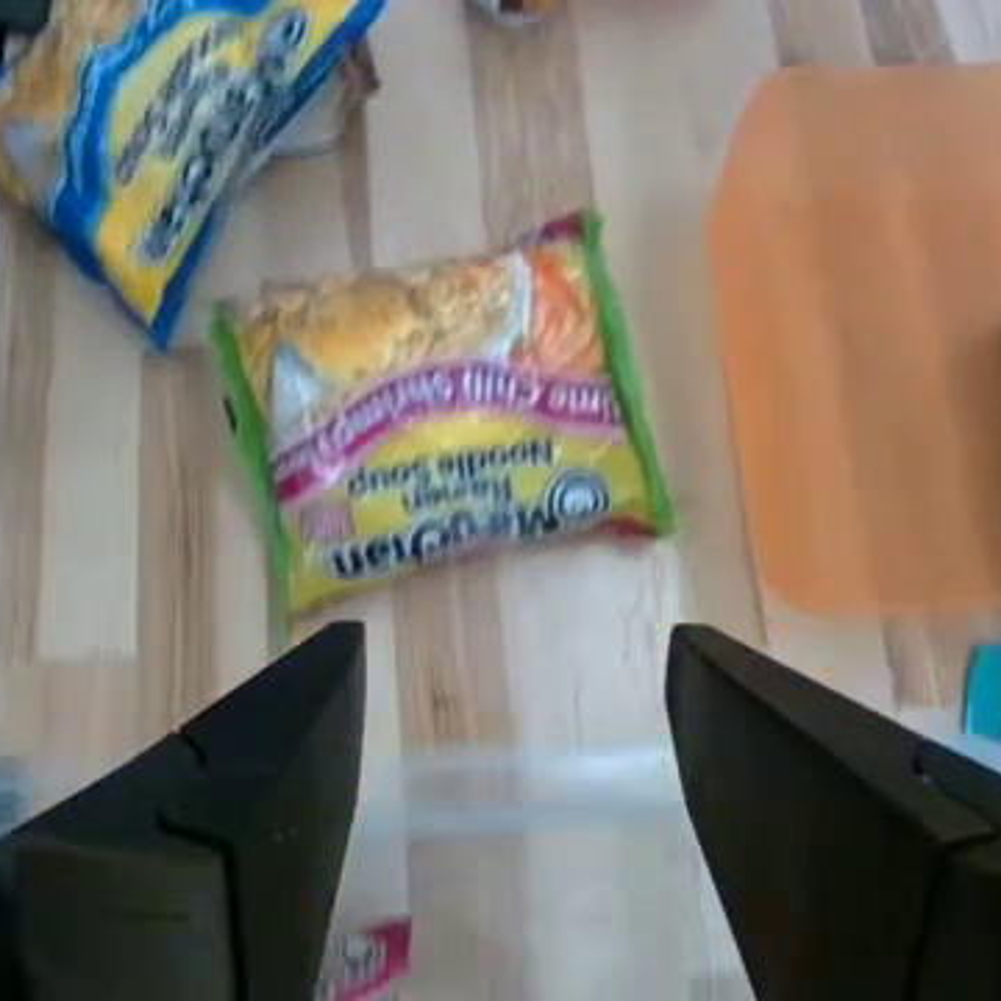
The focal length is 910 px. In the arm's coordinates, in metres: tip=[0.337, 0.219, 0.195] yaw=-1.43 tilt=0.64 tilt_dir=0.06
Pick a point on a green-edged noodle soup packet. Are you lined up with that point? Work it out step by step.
Green-edged noodle soup packet: pixel (443, 446)
Going straight down, the gripper lands at: (425, 724)
Error right in the picture ≈ 0.004 m
Error up in the picture ≈ 0.085 m
Picture right, in the arm's axes = (cos(yaw), sin(yaw)) = (cos(-1.43), sin(-1.43)) = (0.140, -0.990)
Picture up, in the arm's axes = (-sin(yaw), cos(yaw)) = (0.990, 0.140)
Move = error right × picture right + error up × picture up = 0.004 × (0.140, -0.990) + 0.085 × (0.990, 0.140) = (0.085, 0.008) m
Target = tip + move = (0.337, 0.219) + (0.085, 0.008) = (0.422, 0.227) m
Length of the move = √(0.085² + 0.008²) = 0.085 m
Lined up (within 0.02 m)? 0.085 ≥ 0.02, so no
